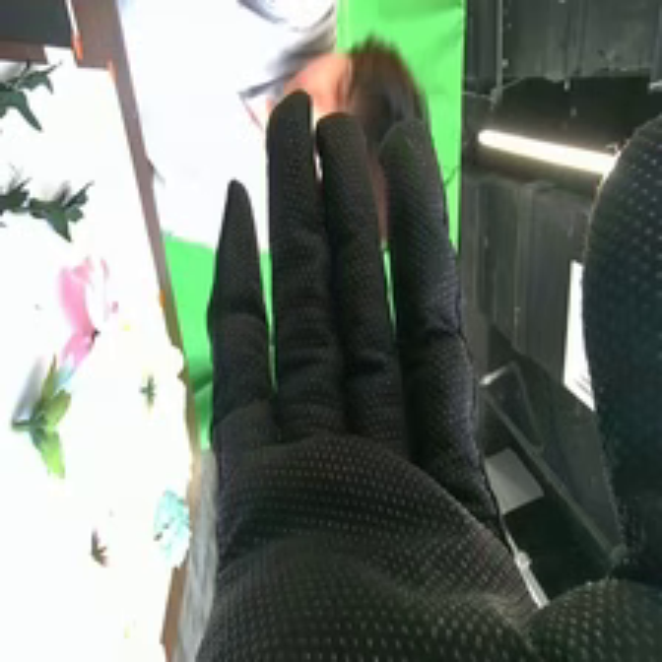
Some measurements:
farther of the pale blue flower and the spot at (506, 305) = spot at (506, 305)
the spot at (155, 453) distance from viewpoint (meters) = 0.35
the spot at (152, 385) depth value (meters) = 0.36
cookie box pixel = no cookie box in this image
